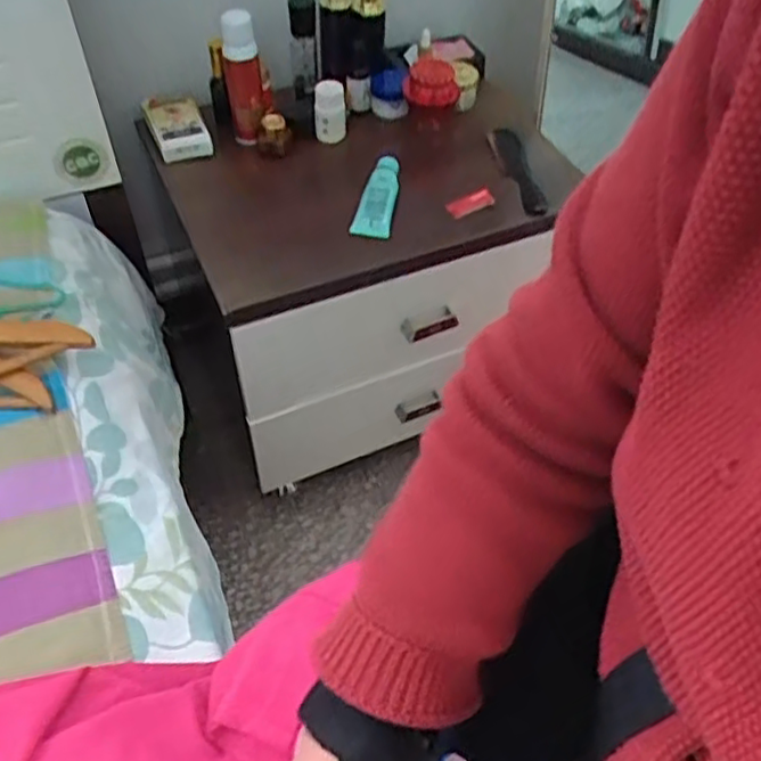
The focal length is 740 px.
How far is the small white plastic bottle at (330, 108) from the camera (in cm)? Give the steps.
Edges: (329, 79), (331, 144)
True size ≈ 8.2 cm
Apparent size = √((331 − 329)² + (144 − 79)²) = 65 px
Distance = focal length × true size ÷ apparent size = 740 × 8.2 ÷ 65 = 93.4 cm
